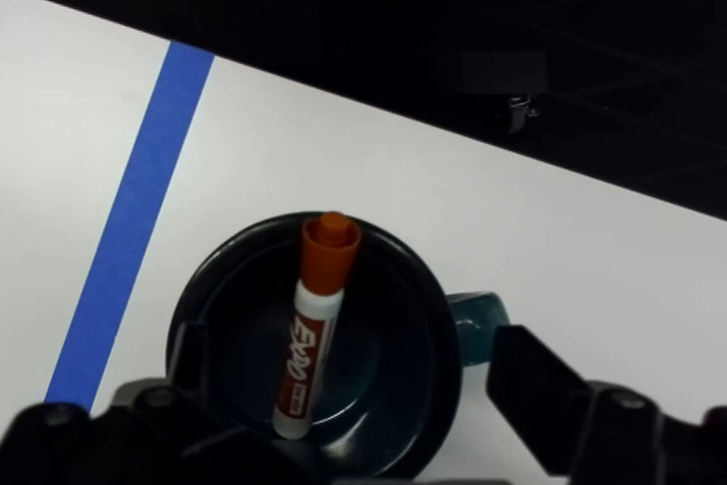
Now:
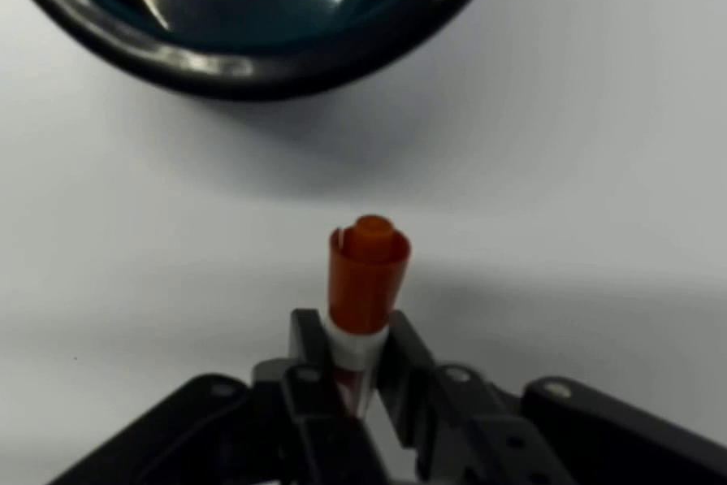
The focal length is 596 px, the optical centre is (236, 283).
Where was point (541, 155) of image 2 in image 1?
out of view
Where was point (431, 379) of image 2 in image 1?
on the gripper
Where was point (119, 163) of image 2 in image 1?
hidden
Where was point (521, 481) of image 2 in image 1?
on the gripper
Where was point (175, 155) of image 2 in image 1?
hidden
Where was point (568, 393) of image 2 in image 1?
on the gripper
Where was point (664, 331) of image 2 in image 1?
out of view
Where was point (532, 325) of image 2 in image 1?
out of view
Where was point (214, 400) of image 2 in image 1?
on the gripper
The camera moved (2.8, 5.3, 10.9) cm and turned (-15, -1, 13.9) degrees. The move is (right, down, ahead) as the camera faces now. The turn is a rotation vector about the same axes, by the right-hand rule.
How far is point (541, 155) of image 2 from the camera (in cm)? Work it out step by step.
Same point in image 1: out of view, so can't triangulate
Estimated depth ≈ 19.9 cm
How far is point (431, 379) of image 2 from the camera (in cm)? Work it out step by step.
Same point in image 1: it moves with the camera, so can't triangulate
Estimated depth ≈ 12.7 cm
